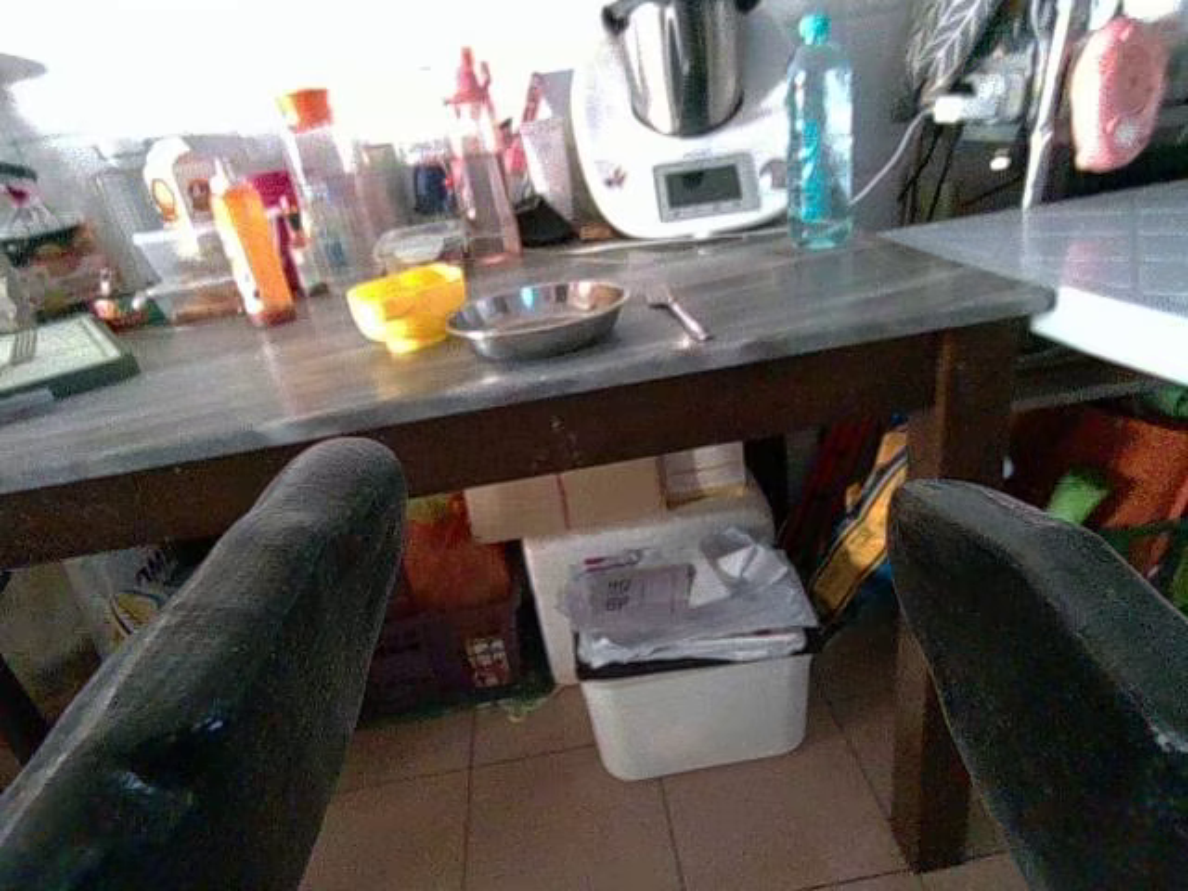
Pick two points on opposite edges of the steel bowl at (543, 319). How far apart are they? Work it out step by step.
Physical size ≈ 14.7 cm
Opposite edges: (450, 330), (619, 311)
Size in pixels = sqrt((619 - 450)^2 + (330 - 311)^2) = 170 px
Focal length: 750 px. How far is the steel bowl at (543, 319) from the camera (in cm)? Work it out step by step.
Depth = focal length * physical size / size in pixels = 750 * 14.7 / 170 = 64.9 cm
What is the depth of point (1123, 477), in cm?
105.5
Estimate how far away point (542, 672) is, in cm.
130.4
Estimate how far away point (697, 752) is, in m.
1.08
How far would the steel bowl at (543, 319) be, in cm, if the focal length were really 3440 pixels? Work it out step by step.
Depth = focal length * physical size / size in pixels = 3440 * 14.7 / 170 = 297.5 cm
